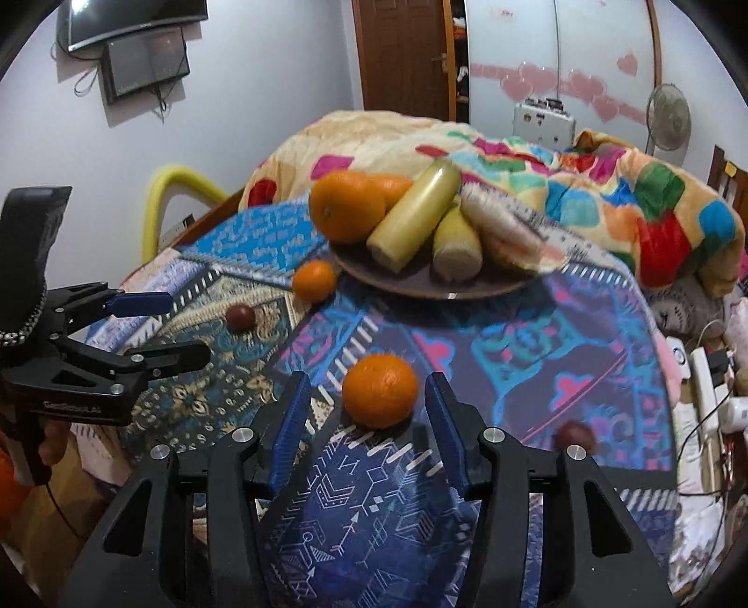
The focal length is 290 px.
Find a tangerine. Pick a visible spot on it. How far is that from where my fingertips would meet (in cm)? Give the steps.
Where the fingertips would meet: at (367, 390), depth ≈ 12.9 cm
Tangerine: at (380, 387), depth ≈ 12.2 cm
Forward = object depth - fingertip depth = 12.2 - 12.9 = -0.7 cm
Right of the fingertips ≈ 0.5 cm
Down from the fingertips ≈ -0.3 cm
Straight-line distance = sqrt(forward^2 + right^2 + down^2) = sqrt((-0.7)^2 + 0.5^2 + (-0.3)^2) = 0.9 cm
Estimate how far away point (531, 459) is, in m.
0.067
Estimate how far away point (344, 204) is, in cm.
20.3
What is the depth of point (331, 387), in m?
0.158
